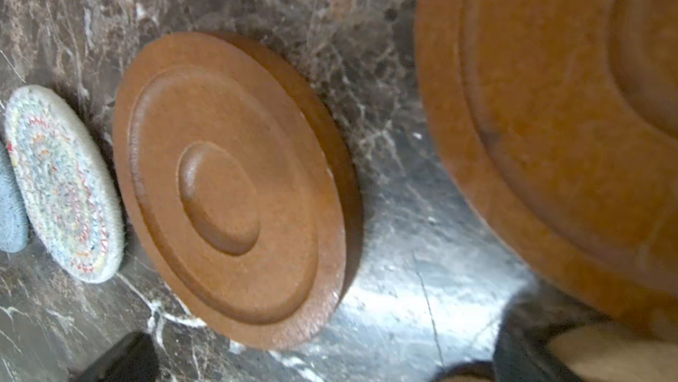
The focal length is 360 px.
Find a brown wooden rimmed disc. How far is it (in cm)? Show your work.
Pixel: (235, 172)
Opposite edges: (165, 37), (314, 334)
Span in pixels = √((314 - 165)² + (334 - 37)²) = 332 px
Real span ≈ 10.1 cm
Depth = focal length × real span / span in pixels = 360 × 10.1 / 332 = 11.0 cm
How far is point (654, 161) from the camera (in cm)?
6.4
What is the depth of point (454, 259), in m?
0.095
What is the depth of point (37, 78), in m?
0.190
